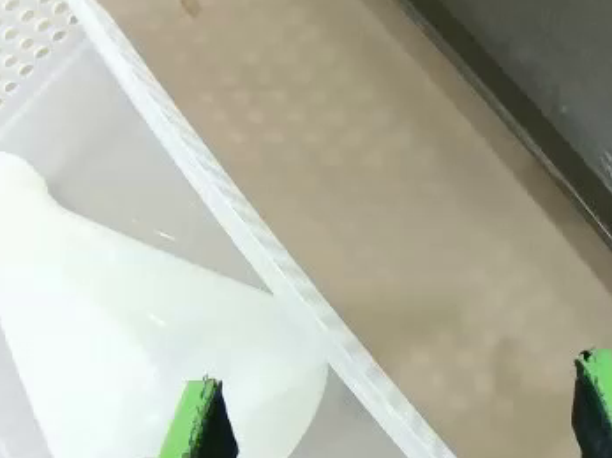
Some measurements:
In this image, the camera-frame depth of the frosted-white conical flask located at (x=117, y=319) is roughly twenty centimetres.
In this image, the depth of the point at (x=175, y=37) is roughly twenty-eight centimetres.
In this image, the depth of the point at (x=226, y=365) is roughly nineteen centimetres.
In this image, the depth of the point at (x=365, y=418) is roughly twenty-five centimetres.
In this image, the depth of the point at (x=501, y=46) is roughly twenty-four centimetres.
